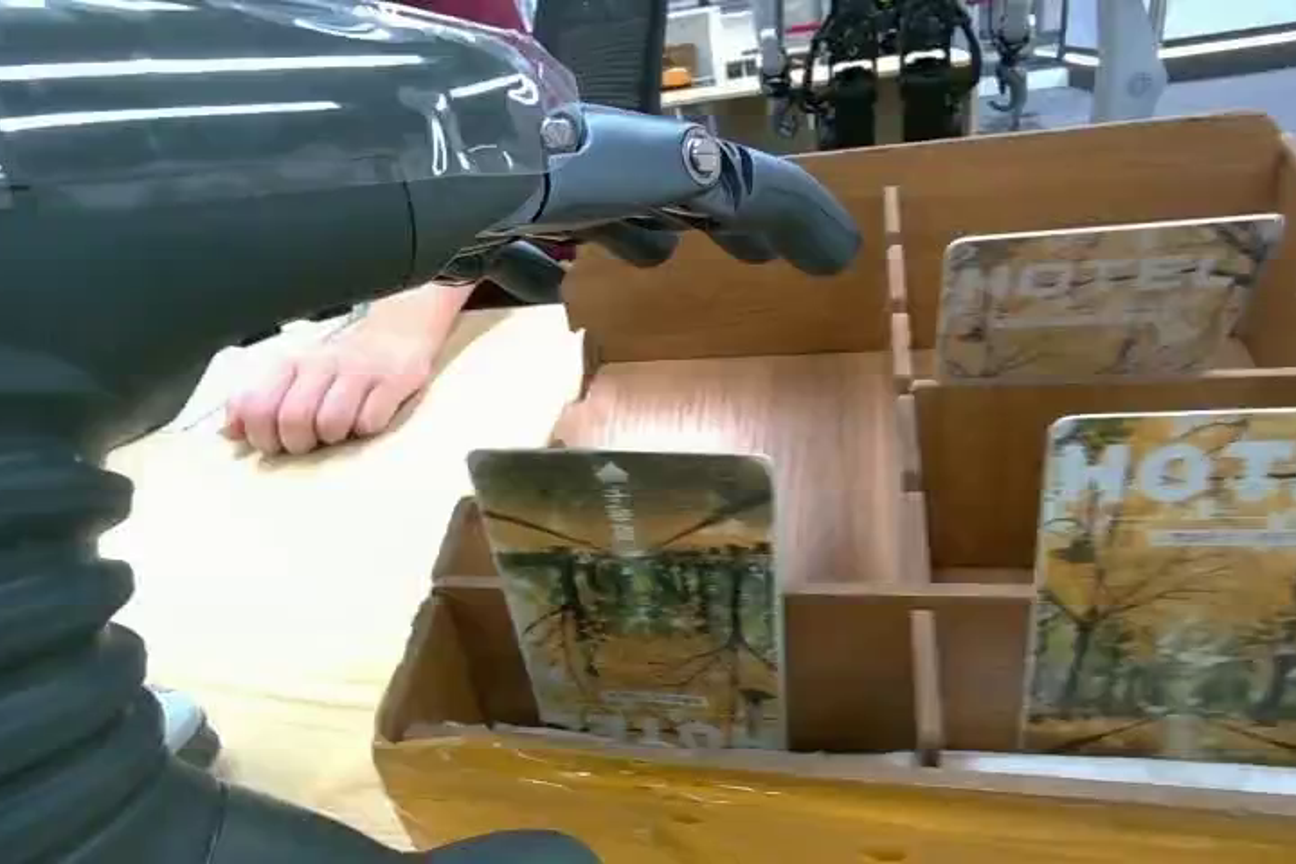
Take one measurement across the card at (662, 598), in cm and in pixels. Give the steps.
Physical size ≈ 5.3 cm
Edge pixels: (506, 598), (780, 598)
Size in pixels = 780 − 506 = 274 px
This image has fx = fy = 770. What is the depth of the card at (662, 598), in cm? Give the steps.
Distance from the camera = focal length × physical size / size in pixels = 770 × 5.3 / 274 = 14.9 cm
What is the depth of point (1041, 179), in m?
0.207
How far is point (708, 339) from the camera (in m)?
0.247
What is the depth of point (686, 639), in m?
0.148
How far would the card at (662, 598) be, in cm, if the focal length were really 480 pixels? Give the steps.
Distance from the camera = focal length × physical size / size in pixels = 480 × 5.3 / 274 = 9.3 cm
